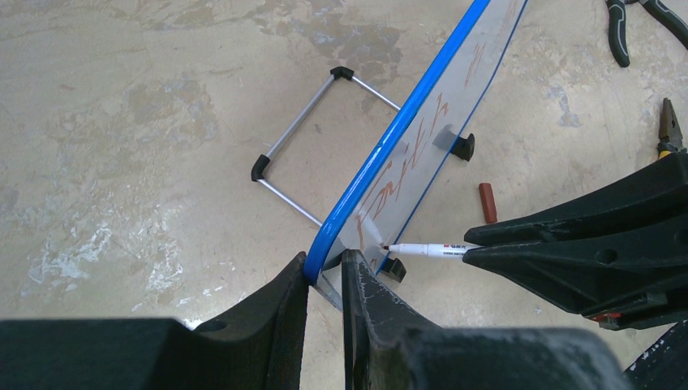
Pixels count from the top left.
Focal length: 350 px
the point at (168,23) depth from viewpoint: 35.8 centimetres
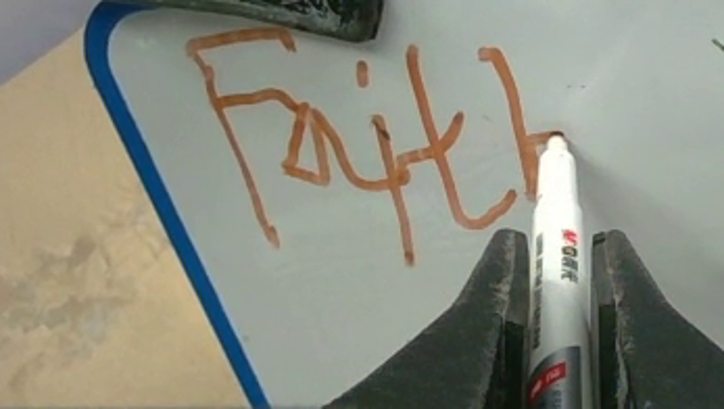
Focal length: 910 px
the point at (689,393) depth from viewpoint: 9.0 centimetres
